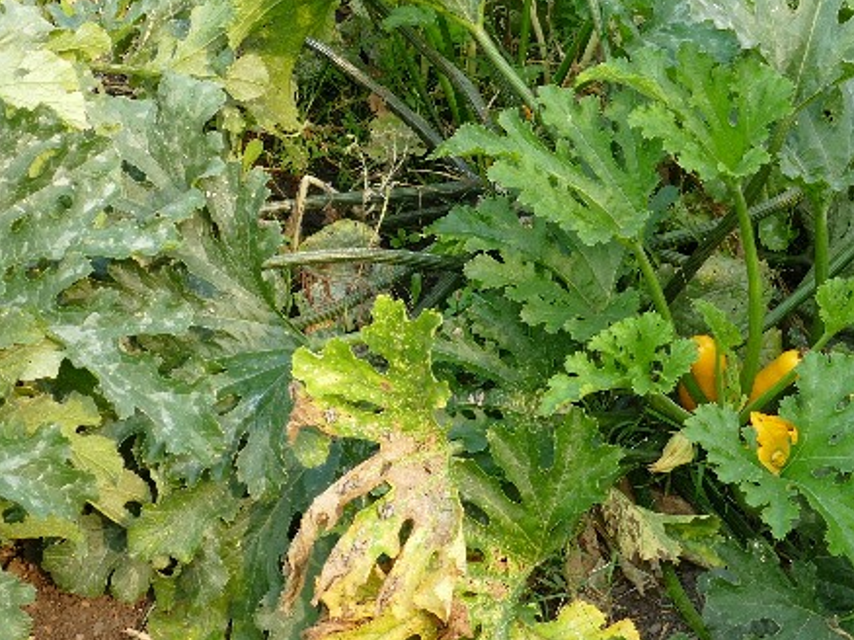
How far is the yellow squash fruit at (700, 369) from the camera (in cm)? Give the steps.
Opposite edges: (711, 335), (692, 412)
True span ≈ 11.4 cm
Apparent span = √((711 − 692)² + (412 − 335)²) = 79 px
Focal length ≈ 1470 px
Distance = focal length × true span / apparent span = 1470 × 11.4 / 79 = 212.1 cm
